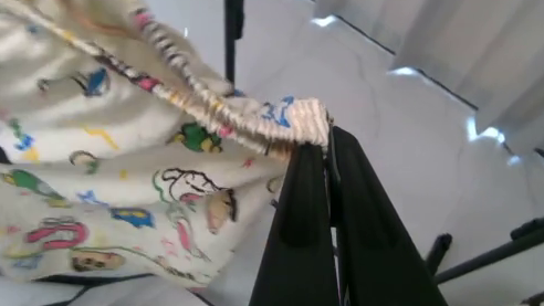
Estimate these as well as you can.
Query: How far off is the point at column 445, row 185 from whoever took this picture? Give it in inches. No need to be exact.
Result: 46 inches from the camera.
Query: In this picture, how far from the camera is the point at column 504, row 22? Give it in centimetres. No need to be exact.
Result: Roughly 109 centimetres.
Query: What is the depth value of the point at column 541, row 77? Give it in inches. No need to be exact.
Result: 41 inches from the camera.
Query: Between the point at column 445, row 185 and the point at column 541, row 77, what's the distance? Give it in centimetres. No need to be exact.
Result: Close to 44 centimetres.
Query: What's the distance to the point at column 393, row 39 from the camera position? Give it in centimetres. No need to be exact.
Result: 141 centimetres or so.
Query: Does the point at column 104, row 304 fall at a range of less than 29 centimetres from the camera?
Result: nope
